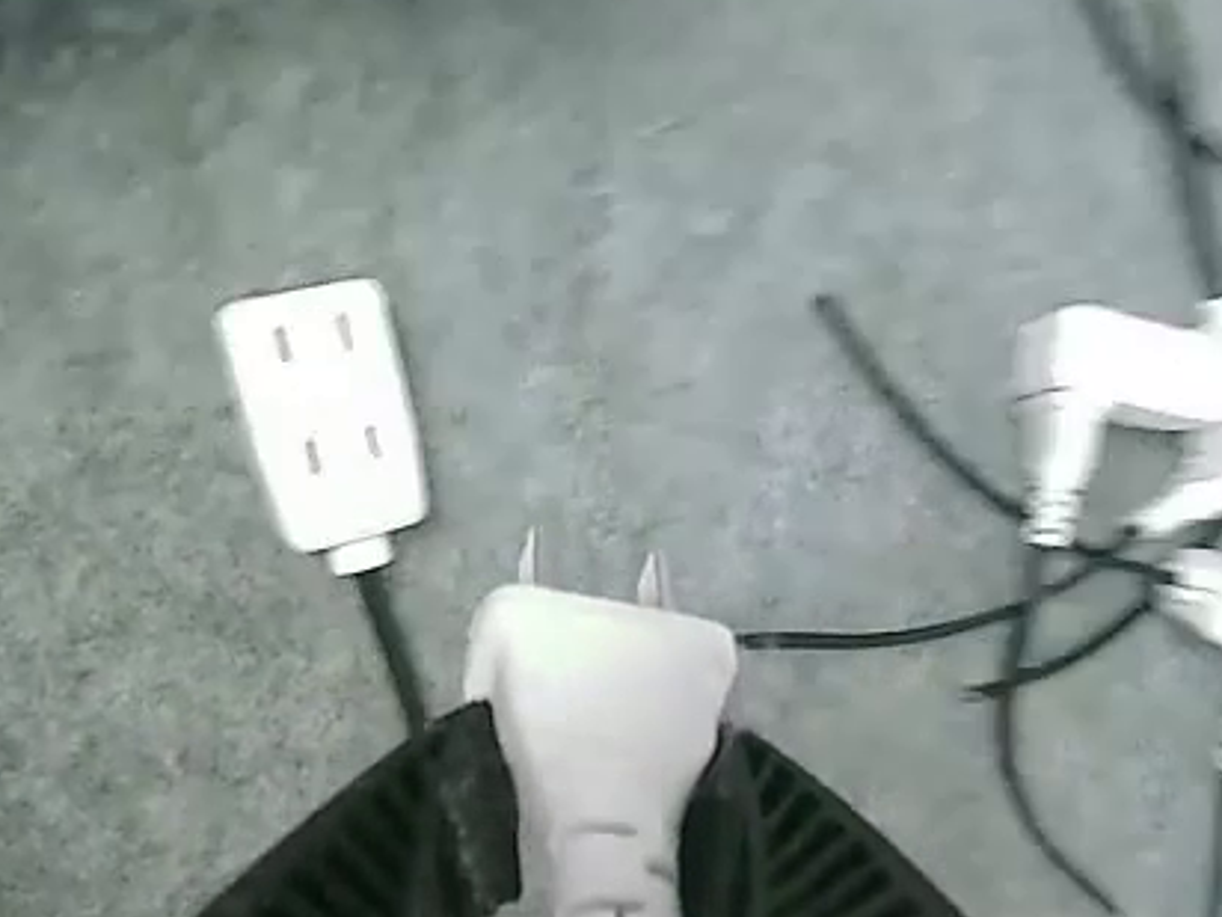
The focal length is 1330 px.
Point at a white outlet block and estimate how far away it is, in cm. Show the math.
Location: (321, 422)
Edges: (294, 288), (358, 542)
Size in the image = √((358 − 294)² + (542 − 288)²) = 262 px
True size ≈ 5.0 cm
Depth = focal length × true size / size in the image = 1330 × 5.0 / 262 = 25.4 cm
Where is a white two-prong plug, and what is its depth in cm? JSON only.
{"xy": [597, 731], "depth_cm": 12.7}
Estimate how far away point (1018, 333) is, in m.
0.35
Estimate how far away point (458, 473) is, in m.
0.29
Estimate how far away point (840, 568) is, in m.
0.33
